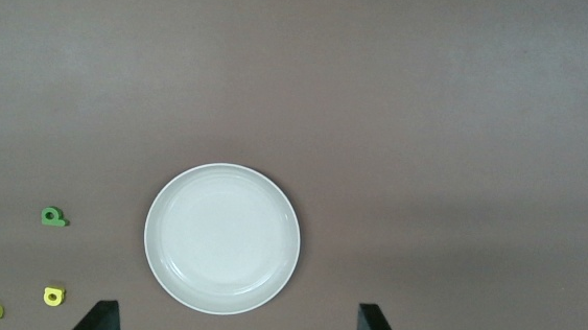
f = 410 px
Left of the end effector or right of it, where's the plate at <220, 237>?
left
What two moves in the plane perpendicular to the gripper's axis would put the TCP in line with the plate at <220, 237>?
left: 4.9 cm, down: 7.8 cm
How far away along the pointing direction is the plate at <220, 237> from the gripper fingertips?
about 36.3 cm
